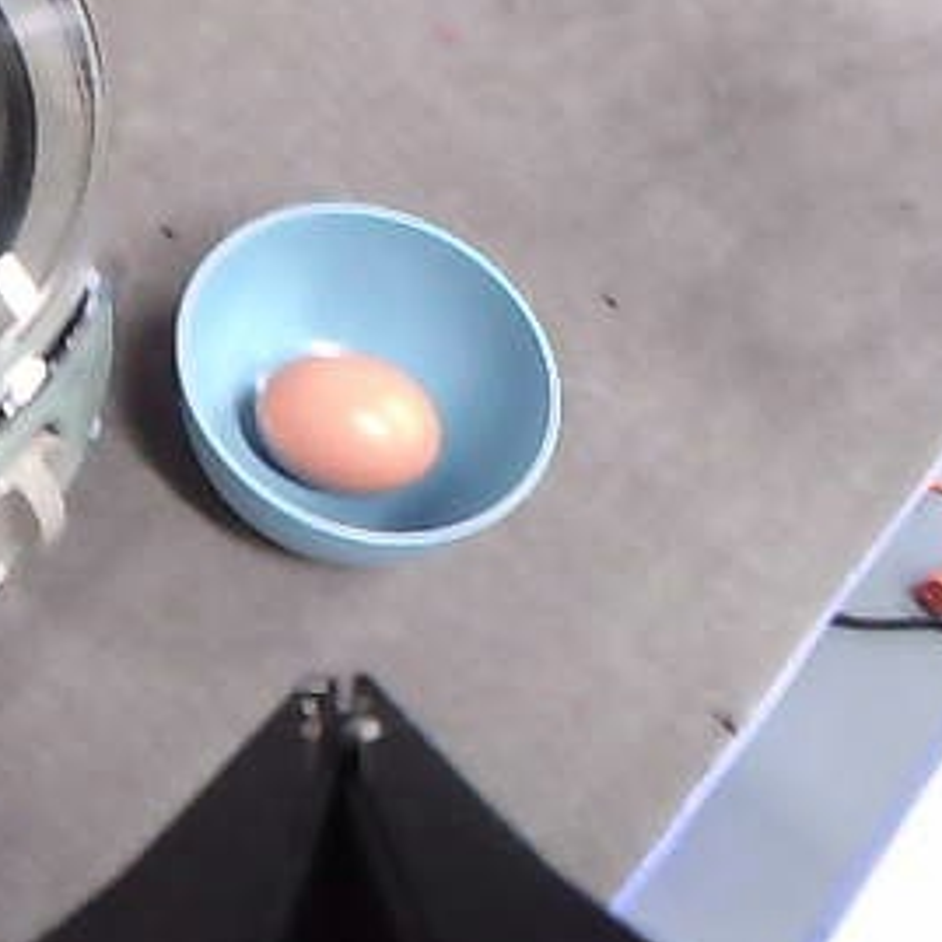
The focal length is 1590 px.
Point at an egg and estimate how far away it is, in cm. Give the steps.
Position in the image: (348, 421)
Edge pixels: (257, 423), (439, 423)
Size in pixels = 439 - 257 = 182 px
Real size: about 5.9 cm
Distance = focal length * real size / size in pixels = 1590 * 5.9 / 182 = 51.5 cm
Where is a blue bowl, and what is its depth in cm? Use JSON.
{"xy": [330, 274], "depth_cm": 52.4}
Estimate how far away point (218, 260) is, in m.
0.495
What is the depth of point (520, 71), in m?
0.644
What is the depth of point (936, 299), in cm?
63.2
